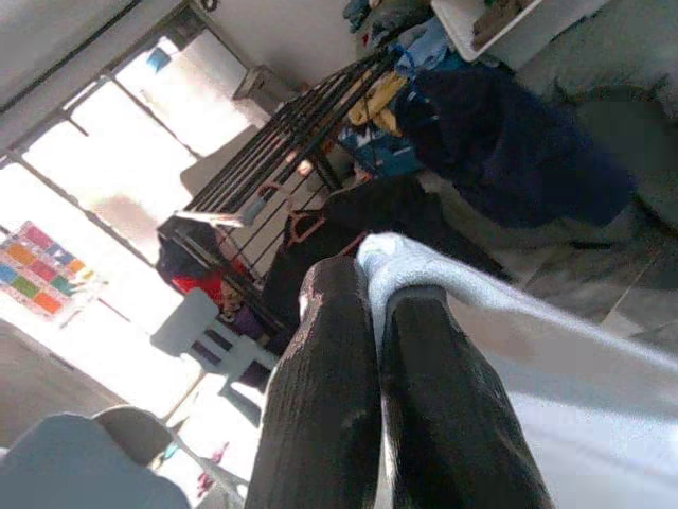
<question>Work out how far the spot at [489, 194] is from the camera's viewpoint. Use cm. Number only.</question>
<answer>92.5</answer>
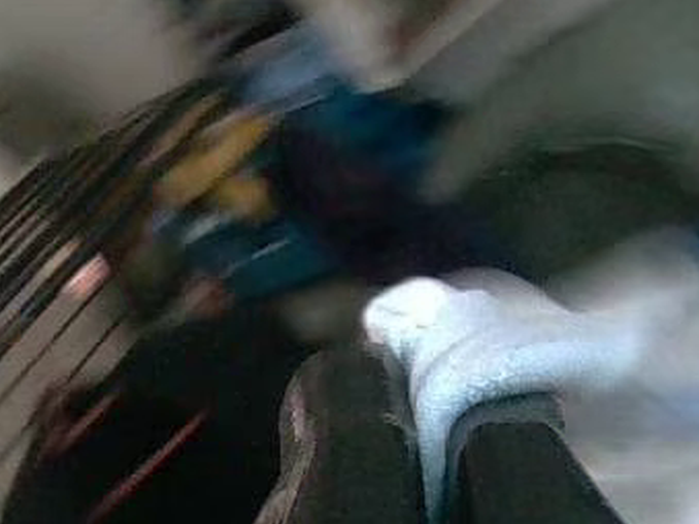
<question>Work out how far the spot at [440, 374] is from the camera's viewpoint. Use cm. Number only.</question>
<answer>8.0</answer>
